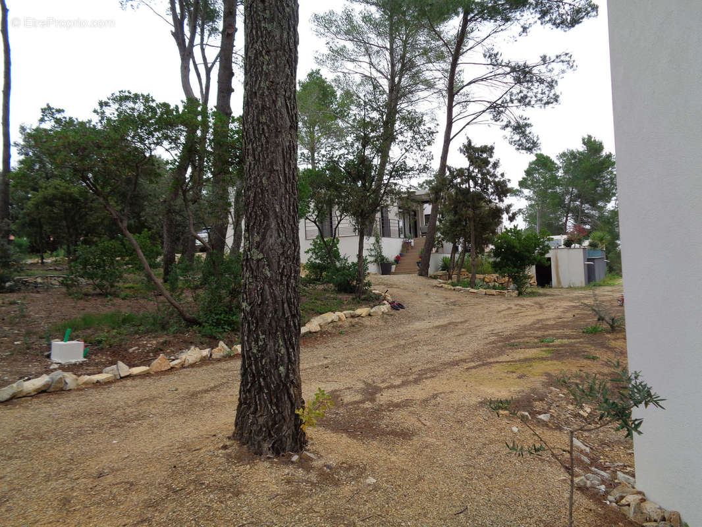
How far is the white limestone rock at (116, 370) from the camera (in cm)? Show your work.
Endpoints: (106, 367), (129, 375)
Real size ≈ 30.1 cm
Apparent size = sqrt((129 - 106)^2 + (375 - 367)^2) = 24 px
Focal length ≈ 410 px
Depth = focal length * real size / apparent size = 410 * 30.1 / 24 = 514.2 cm
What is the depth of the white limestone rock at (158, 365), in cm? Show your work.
Endpoints: (149, 367), (170, 367)
Real size ≈ 29.3 cm
Apparent size = 170 - 149 = 21 px
Depth = focal length * real size / apparent size = 410 * 29.3 / 21 = 572.0 cm
